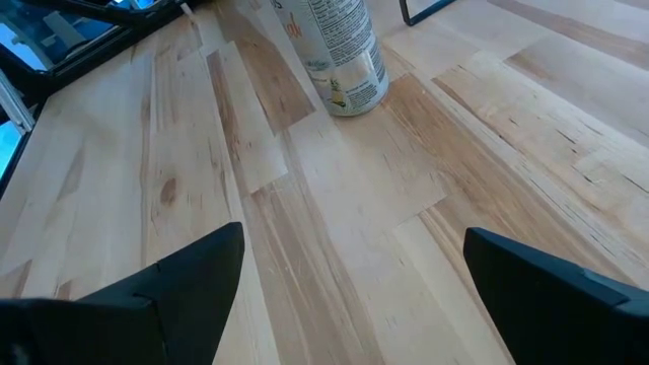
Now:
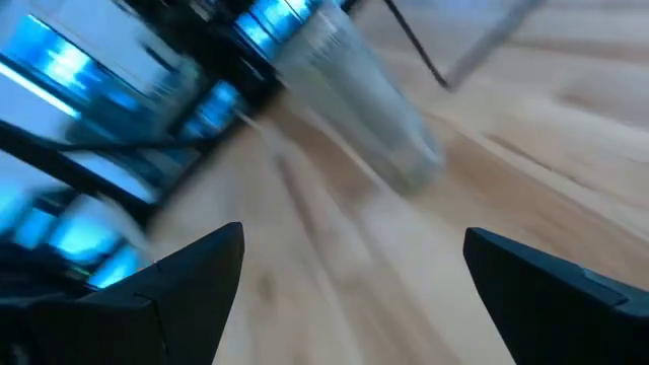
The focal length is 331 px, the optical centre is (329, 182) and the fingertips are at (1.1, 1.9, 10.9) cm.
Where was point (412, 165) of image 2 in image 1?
[354, 88]
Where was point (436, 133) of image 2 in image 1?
[386, 65]
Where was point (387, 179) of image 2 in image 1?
[325, 100]
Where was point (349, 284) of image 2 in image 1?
[259, 197]
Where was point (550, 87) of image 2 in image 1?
[503, 46]
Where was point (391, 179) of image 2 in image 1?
[330, 101]
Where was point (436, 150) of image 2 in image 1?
[382, 81]
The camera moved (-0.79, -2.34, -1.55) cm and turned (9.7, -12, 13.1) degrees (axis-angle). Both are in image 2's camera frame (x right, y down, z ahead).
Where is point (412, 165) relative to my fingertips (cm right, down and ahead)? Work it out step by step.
Same point in image 1: (354, 88)
Lens distortion: small
With the camera's turn undone = (354, 88) rotated by (-9.7, 12, -13.1) degrees = (407, 133)
Disparity in y = 133 - 165 = -32 px
Pixels from centre = 133 - 182 = -49 px
Depth = (focal length * move down - pixels from centre * move ahead) / disparity = (331 * (-2.34) - (-49) * (-1.55)) / (-32) = (-774.54 - 75.95) / (-32) = -850.49 / (-32) = 26.6 cm
Right of the camera = (x - centre x) * depth / focal length = (412 - 329) * 26.6 / 331 = 6.7 cm
Down from the camera = (y - centre y) * depth / focal length = (165 - 182) * 26.6 / 331 = -1.4 cm
From the fingertips = (right, down, depth) - fingertips = (6.7, -1.4, 26.6) - (1.1, 1.9, 10.9) = (5.6, -3.3, 15.7) cm
Between the fingers? no
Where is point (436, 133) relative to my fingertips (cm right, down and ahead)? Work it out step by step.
Same point in image 1: (386, 65)
Lens distortion: small
With the camera's turn undone = (386, 65) rotated by (-9.7, 12, -13.1) degrees = (433, 103)
Disparity in y = 103 - 133 = -30 px
Pixels from centre = 103 - 182 = -79 px
Depth = (focal length * move down - pixels from centre * move ahead) / disparity = (331 * (-2.34) - (-79) * (-1.55)) / (-30) = (-774.54 - 122.45) / (-30) = -896.99 / (-30) = 29.9 cm
Right of the camera = (x - centre x) * depth / focal length = (436 - 329) * 29.9 / 331 = 9.7 cm
Down from the camera = (y - centre y) * depth / focal length = (133 - 182) * 29.9 / 331 = -4.4 cm
From the fingertips = (right, down, depth) - fingertips = (9.7, -4.4, 29.9) - (1.1, 1.9, 10.9) = (8.6, -6.3, 19.0) cm
Between the fingers? no
